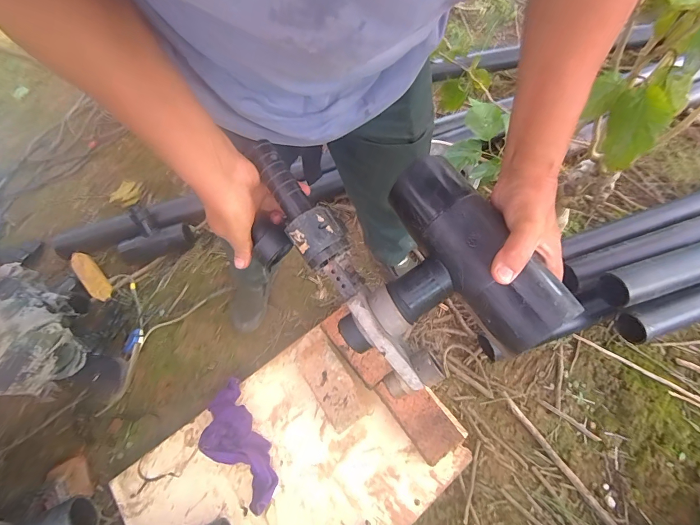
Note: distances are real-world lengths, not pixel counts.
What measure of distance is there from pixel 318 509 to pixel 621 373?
871 millimetres

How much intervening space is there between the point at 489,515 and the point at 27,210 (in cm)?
177.2

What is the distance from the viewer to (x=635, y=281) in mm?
812

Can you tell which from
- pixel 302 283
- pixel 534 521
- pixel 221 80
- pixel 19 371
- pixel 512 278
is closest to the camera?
pixel 512 278

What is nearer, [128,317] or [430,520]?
[430,520]

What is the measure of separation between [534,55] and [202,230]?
3.791 feet

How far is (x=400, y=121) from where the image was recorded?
1.781 ft

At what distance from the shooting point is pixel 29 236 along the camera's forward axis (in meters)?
1.238

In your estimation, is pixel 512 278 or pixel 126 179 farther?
pixel 126 179

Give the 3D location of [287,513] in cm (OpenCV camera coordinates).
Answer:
(-14.8, 59.4, 83.9)

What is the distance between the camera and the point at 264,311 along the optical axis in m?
1.077

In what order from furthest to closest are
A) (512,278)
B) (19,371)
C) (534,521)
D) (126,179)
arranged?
(126,179)
(534,521)
(19,371)
(512,278)

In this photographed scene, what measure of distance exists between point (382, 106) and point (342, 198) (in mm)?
863

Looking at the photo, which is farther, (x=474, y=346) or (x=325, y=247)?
(x=474, y=346)

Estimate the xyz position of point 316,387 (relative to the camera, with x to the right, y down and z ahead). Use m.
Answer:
(-0.088, 0.325, 0.923)

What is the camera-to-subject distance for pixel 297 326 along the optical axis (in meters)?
1.081

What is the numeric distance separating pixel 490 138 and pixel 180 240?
40.70 inches

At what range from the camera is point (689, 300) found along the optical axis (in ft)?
2.754

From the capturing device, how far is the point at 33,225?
1272mm

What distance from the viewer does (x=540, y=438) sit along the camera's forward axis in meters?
0.902

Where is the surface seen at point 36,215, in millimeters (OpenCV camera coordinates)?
(-1149, -173, 1296)

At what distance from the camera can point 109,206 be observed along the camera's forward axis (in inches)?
51.15

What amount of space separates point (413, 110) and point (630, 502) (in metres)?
1.019
